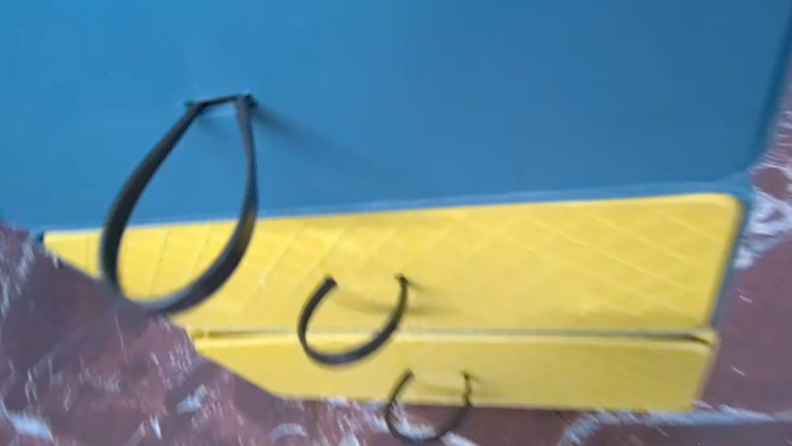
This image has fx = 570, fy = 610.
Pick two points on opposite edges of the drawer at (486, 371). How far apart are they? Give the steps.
True span ~ 18.4 cm
Opposite edges: (233, 371), (709, 371)
Apparent span = 709 - 233 = 476 px
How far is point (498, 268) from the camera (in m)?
0.14
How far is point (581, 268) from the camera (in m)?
0.14
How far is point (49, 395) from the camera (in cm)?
32.5
